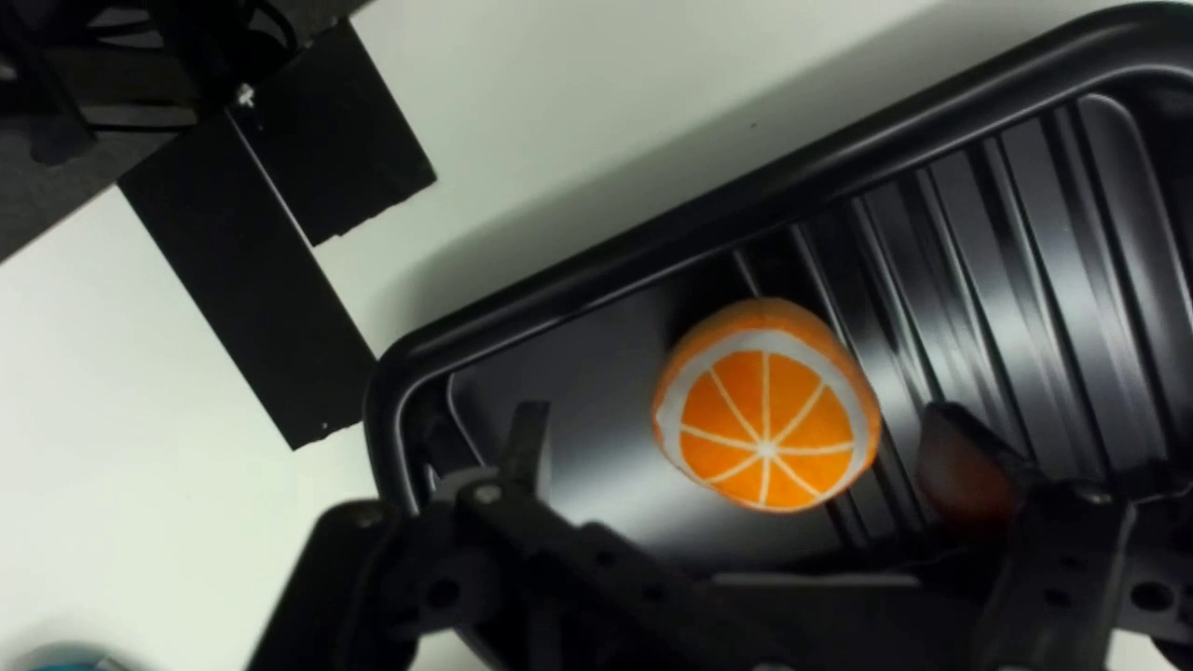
the orange-slice toy at (770, 405) how wide
1: 0.06 meters
2: 0.03 meters
3: 0.11 meters
1
How far is the black ribbed tray at (597, 297) from where the picture was taken?
1: 0.37 meters
2: 0.09 meters
3: 0.18 meters
4: 0.78 meters
3
Work out how far the orange-slice toy at (770, 405) is from the camera's viewpoint.
1: 0.33 meters
2: 0.17 meters
2
